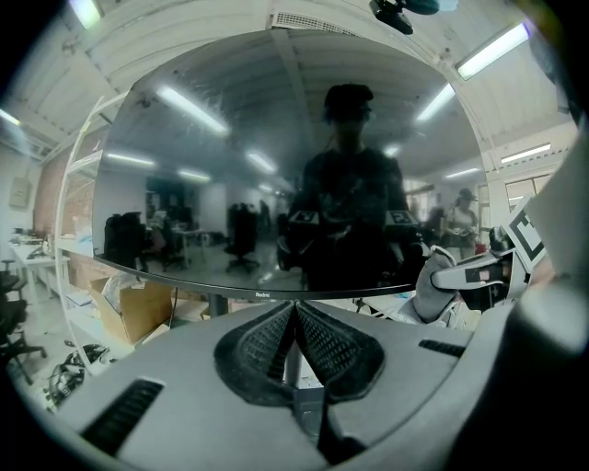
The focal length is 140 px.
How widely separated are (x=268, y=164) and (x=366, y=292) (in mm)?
268

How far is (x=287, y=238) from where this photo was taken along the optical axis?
0.703 ft

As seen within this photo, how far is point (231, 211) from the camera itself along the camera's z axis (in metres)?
0.216

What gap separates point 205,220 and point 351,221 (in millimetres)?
244

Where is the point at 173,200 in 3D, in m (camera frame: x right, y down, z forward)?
(-0.243, -0.061, 0.227)

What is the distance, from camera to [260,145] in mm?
210

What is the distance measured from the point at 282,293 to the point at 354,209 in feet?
0.599

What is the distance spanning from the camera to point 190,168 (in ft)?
0.753

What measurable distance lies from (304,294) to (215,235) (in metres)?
0.177

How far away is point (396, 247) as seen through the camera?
201 millimetres

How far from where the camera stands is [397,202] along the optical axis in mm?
195

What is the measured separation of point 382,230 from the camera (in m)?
0.203

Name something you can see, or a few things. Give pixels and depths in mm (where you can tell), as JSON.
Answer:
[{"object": "cardboard box", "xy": [138, 308]}, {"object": "cloth", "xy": [425, 292]}, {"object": "TV screen", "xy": [276, 166], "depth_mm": 211}]

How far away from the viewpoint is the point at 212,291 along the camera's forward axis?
222mm

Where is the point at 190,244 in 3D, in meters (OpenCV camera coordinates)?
(-0.194, 0.027, 0.229)
